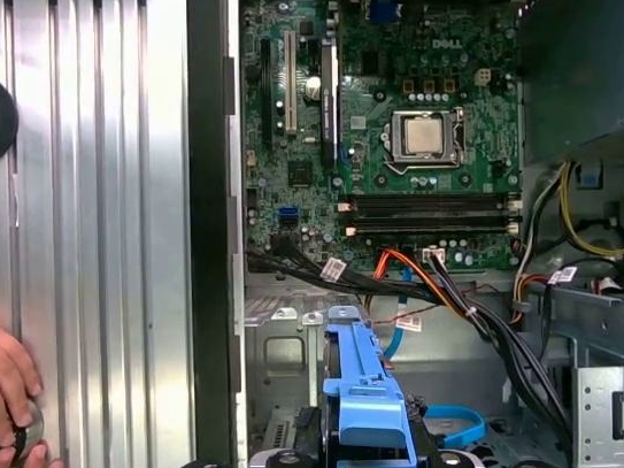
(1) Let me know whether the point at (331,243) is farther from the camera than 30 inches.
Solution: no
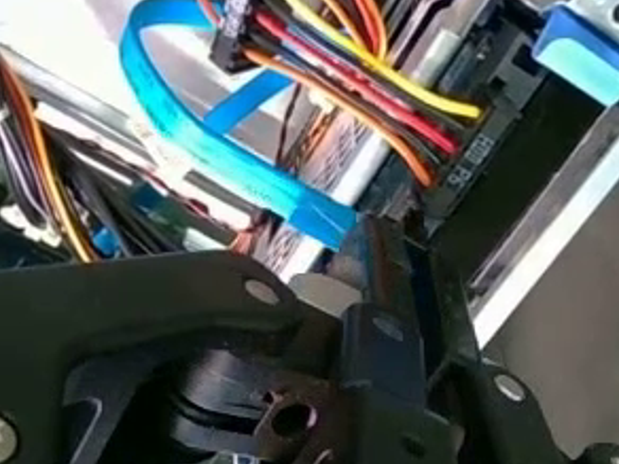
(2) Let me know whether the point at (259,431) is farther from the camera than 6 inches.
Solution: no
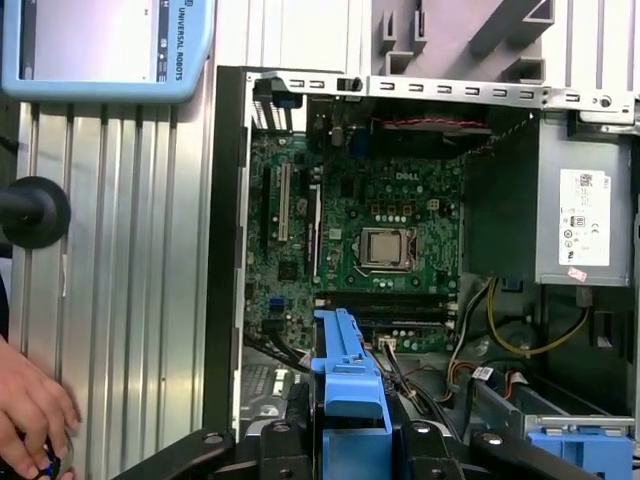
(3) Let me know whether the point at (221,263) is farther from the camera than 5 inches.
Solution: yes
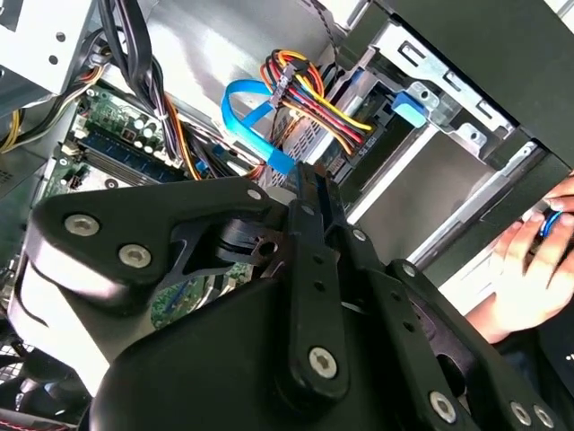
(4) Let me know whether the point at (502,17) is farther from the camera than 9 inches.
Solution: no
